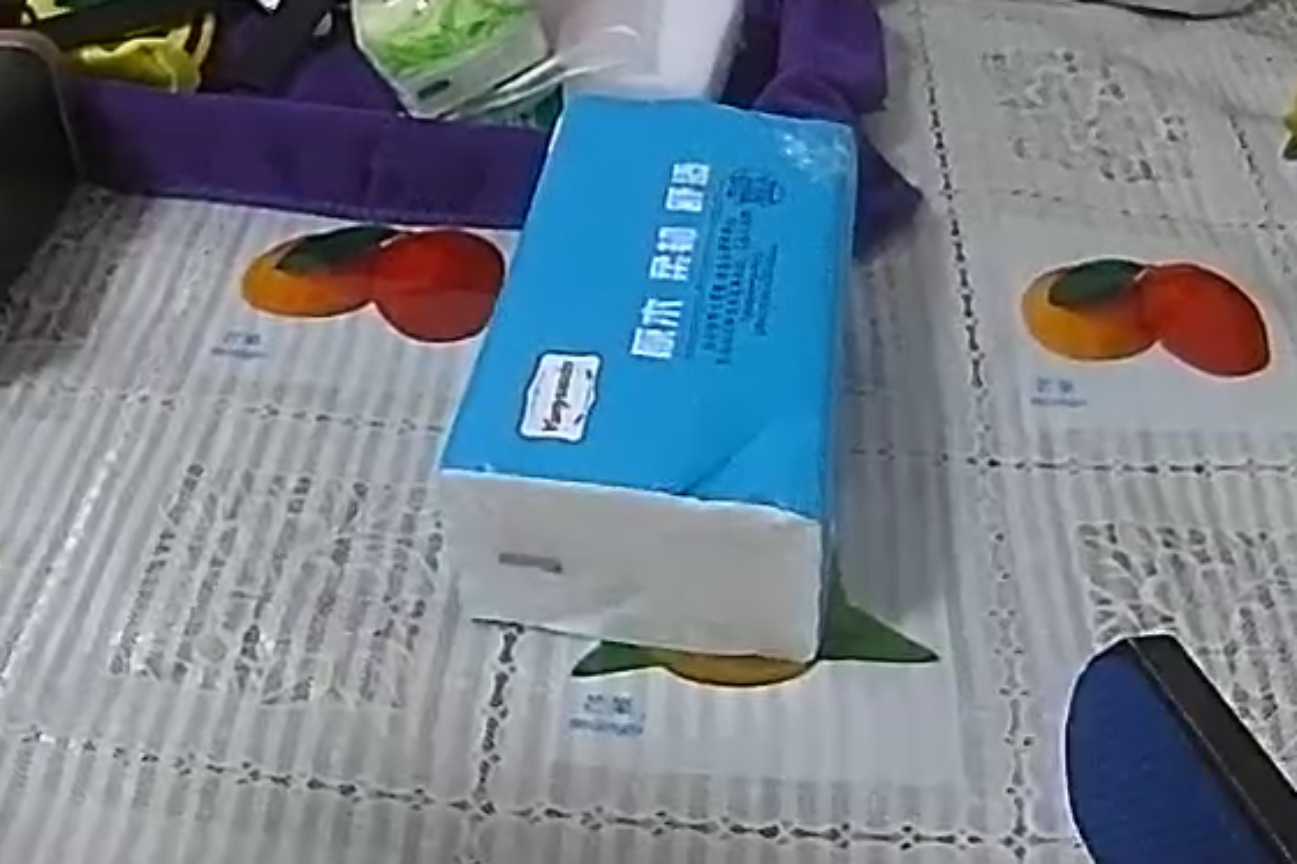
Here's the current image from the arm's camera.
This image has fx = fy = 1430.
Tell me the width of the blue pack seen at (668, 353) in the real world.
~3.4 inches
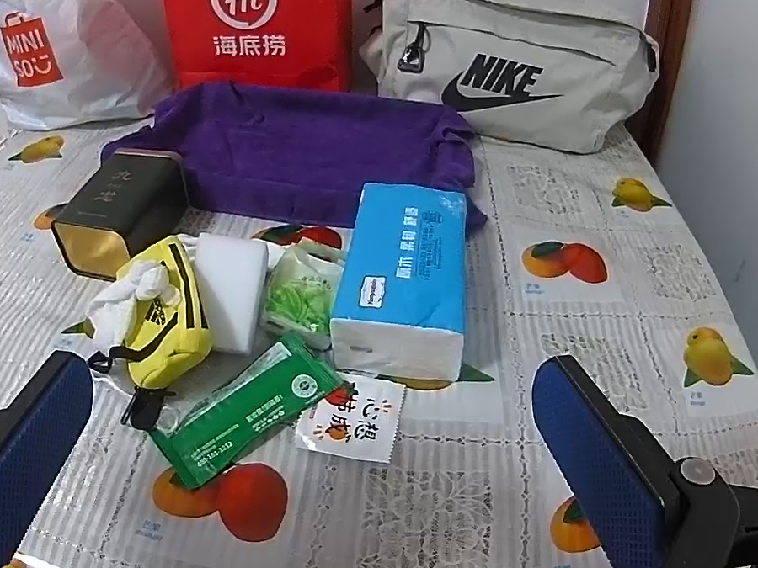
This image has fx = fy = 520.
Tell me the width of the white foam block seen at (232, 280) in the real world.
~1.8 inches
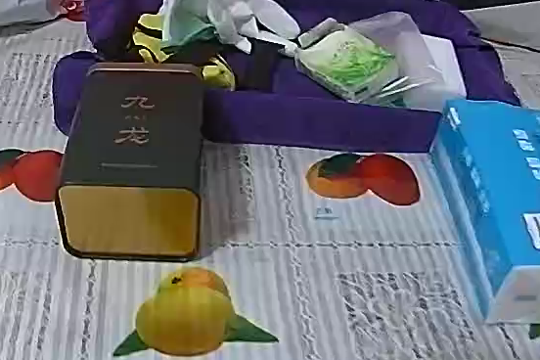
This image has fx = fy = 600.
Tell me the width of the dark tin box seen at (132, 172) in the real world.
~3.0 inches
